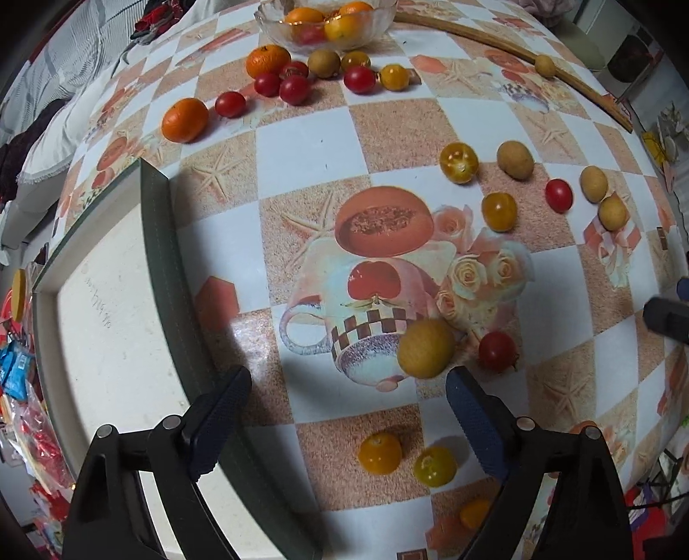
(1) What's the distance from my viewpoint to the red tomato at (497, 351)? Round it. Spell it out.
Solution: eleven centimetres
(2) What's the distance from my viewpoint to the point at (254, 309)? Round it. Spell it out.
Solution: fourteen centimetres
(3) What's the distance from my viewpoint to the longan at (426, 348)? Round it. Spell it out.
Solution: eleven centimetres
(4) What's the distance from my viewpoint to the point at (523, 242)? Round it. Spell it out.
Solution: thirteen centimetres
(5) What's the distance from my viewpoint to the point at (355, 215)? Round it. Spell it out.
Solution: fourteen centimetres
